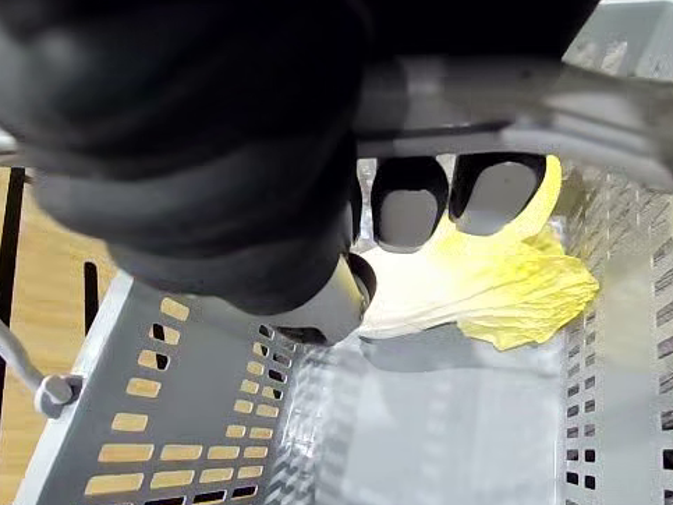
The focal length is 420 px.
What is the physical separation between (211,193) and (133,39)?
0.063 ft

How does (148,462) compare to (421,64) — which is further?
(148,462)

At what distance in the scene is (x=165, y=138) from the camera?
48 millimetres

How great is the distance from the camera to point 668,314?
17.2cm

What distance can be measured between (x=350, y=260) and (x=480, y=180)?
0.04 meters

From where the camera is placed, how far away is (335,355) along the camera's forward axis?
0.35 m

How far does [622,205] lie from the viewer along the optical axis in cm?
23.1

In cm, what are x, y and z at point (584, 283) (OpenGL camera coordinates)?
(15.1, -1.9, -26.0)

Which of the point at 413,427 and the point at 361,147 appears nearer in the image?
the point at 361,147

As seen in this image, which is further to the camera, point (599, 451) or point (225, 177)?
point (599, 451)

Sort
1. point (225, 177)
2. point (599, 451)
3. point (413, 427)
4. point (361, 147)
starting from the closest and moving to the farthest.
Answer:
point (225, 177), point (361, 147), point (599, 451), point (413, 427)

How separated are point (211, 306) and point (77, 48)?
0.804 feet

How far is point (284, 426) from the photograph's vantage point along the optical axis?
350mm

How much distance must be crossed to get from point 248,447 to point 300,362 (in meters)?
0.08

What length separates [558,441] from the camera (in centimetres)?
28.4

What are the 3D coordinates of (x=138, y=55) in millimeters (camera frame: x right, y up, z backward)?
(-20, 20, -42)

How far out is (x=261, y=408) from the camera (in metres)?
0.33

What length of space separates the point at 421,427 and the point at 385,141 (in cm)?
29.1

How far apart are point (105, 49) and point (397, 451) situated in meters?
0.33

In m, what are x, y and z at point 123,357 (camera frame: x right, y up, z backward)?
(-0.107, -0.053, -0.209)

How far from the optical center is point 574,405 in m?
0.27

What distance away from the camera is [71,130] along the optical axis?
0.151ft

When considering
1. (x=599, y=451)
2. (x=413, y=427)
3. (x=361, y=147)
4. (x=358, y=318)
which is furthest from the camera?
(x=413, y=427)
